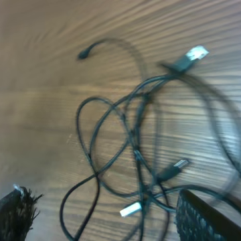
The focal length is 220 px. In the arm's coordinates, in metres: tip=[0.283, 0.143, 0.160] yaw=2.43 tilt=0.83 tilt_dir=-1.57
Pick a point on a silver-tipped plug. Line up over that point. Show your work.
Silver-tipped plug: at (129, 211)
Spot straight below the gripper: (200, 174)
Offset right in the picture: about -0.089 m
Offset up in the picture: about -0.050 m
Picture right, in the arm's axes = (cos(yaw), sin(yaw)) = (cos(2.43), sin(2.43)) = (-0.757, 0.653)
Picture up, in the arm's axes = (-sin(yaw), cos(yaw)) = (-0.653, -0.757)
Move = offset right * picture right + offset up * picture up = -0.089 * (-0.757, 0.653) + (-0.050) * (-0.653, -0.757) = (0.100, -0.020) m
Goal = tip + move = (0.283, 0.143) + (0.100, -0.020) = (0.383, 0.123) m
Distance to move = sqrt(0.100^2 + (-0.020)^2) = 0.102 m
Already lined up (within 0.02 m)? 0.102 >= 0.02, so no
